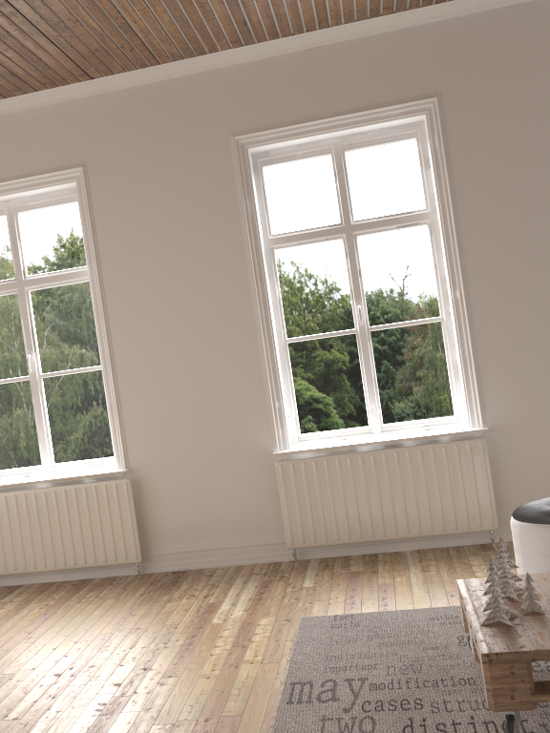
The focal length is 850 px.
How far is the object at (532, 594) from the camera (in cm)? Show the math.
Endpoints: (527, 572), (540, 614)
True size ~ 14.5 cm
Apparent size = sqrt((540 - 527)**2 + (614 - 572)**2) = 44 px
Depth = focal length * true size / apparent size = 850 * 14.5 / 44 = 280.1 cm
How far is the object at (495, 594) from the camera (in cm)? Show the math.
Endpoints: (492, 560), (486, 625)
True size ~ 21.5 cm
Apparent size = sqrt((492 - 486)**2 + (625 - 560)**2) = 65 px
Depth = focal length * true size / apparent size = 850 * 21.5 / 65 = 281.2 cm
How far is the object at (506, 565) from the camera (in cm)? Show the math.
Endpoints: (500, 538), (516, 600)
True size ~ 22.8 cm
Apparent size = sqrt((516 - 500)**2 + (600 - 538)**2) = 64 px
Depth = focal length * true size / apparent size = 850 * 22.8 / 64 = 302.8 cm
